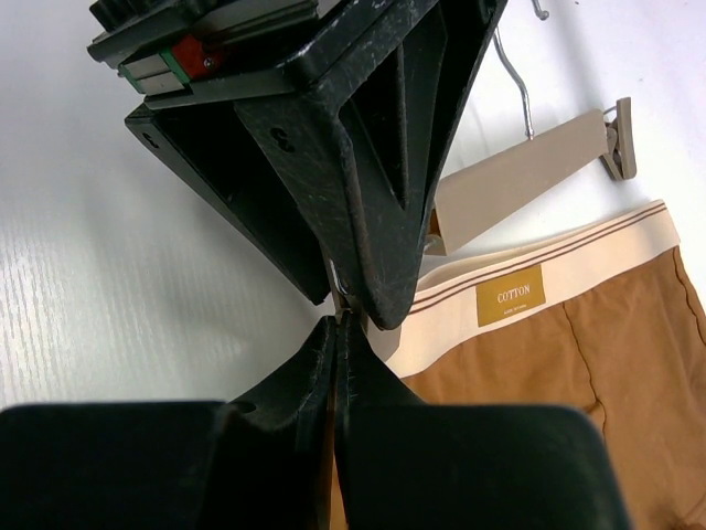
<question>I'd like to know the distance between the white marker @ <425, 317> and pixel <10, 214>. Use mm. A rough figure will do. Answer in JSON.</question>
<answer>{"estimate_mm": null}</answer>
<question>More than 110 mm between the camera and pixel <192, 369>? Answer in JSON.</question>
<answer>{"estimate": true}</answer>
<question>the depth at the tan waistband @ <552, 260>? Use mm. A rough figure will do. Answer in JSON.</question>
<answer>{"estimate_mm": 273}</answer>
<question>From the viewpoint of this shot, is pixel <367, 154> under 51 mm away? Answer in JSON.</question>
<answer>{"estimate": false}</answer>
